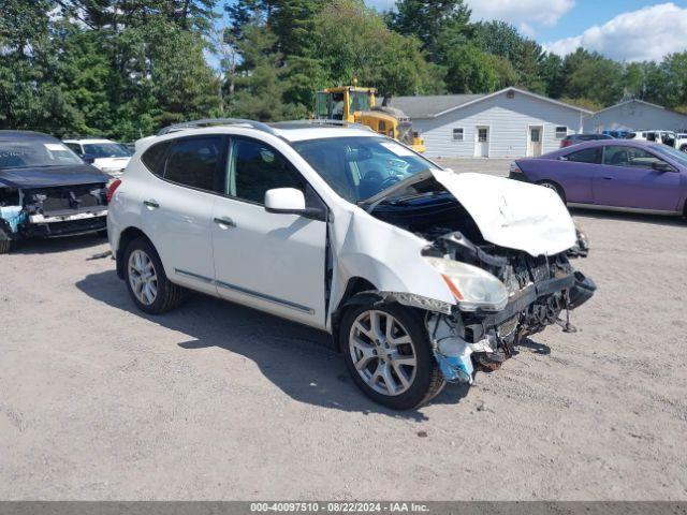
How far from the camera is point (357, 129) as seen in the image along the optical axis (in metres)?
5.75

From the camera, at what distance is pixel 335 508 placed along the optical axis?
3131 mm

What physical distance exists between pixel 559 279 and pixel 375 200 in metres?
1.46

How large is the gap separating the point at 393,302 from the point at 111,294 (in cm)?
432

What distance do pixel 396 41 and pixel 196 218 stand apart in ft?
174

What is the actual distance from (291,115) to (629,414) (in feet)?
130

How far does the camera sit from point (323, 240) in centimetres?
435

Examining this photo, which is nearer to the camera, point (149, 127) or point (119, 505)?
point (119, 505)

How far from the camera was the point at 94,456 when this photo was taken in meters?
3.64

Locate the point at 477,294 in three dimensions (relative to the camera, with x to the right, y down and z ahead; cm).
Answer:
(80, 22, 366)

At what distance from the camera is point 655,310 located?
19.6 feet

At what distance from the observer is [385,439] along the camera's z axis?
3754 mm

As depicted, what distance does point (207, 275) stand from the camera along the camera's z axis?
5297 mm

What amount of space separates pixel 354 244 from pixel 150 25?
110ft

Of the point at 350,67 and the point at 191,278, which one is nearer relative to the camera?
the point at 191,278

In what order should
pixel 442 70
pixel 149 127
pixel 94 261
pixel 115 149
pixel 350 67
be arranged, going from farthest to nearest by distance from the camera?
pixel 442 70 → pixel 350 67 → pixel 149 127 → pixel 115 149 → pixel 94 261

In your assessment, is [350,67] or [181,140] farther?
[350,67]

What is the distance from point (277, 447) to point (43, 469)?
4.39ft

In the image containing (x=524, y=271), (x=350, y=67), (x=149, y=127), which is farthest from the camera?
(x=350, y=67)

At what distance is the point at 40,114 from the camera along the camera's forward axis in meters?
30.2

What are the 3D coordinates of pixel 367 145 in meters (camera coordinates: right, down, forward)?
(0.21, -0.99, 5.41)

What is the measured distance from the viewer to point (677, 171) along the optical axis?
10.6 metres

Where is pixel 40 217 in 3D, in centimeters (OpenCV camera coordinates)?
(-443, -59, 897)
